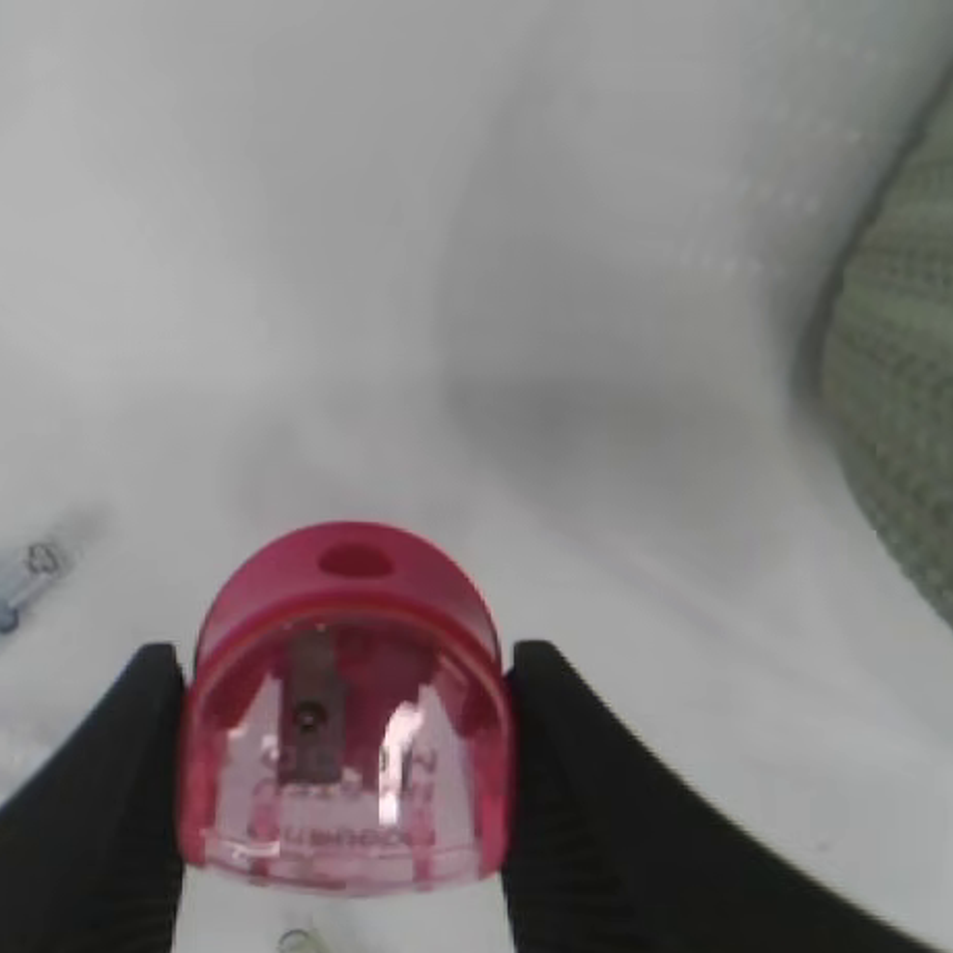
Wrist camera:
Operator: Quick check: the pink sharpener wider than 0.06 m? (yes/no)
Robot: No
Operator: The pink sharpener — depth, in metres?
Robot: About 0.100 m
